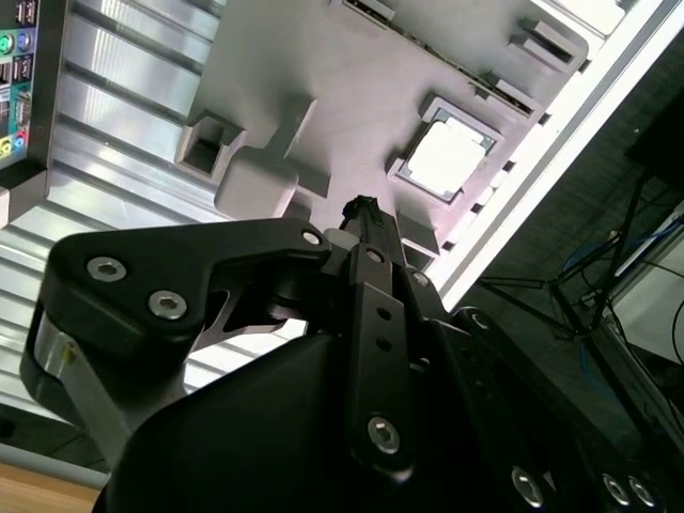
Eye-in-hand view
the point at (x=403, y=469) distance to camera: 6.2 centimetres.
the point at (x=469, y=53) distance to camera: 27.3 centimetres.
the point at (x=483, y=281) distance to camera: 134.8 centimetres.
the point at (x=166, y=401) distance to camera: 7.2 centimetres.
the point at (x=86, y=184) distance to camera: 33.8 centimetres.
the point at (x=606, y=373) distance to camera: 94.1 centimetres.
